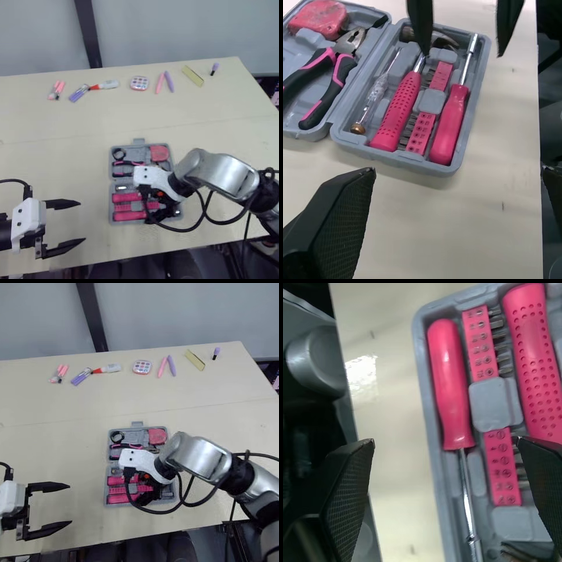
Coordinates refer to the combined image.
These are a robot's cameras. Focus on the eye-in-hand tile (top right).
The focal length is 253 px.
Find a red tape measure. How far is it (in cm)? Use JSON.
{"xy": [317, 14], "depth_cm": 30.1}
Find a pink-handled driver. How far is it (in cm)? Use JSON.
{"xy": [450, 121], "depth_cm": 23.3}
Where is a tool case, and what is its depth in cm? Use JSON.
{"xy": [400, 165], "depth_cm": 21.9}
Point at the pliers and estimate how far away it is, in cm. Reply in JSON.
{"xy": [332, 92], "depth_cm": 24.8}
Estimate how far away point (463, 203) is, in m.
0.215
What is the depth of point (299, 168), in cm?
21.9
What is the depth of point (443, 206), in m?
0.212
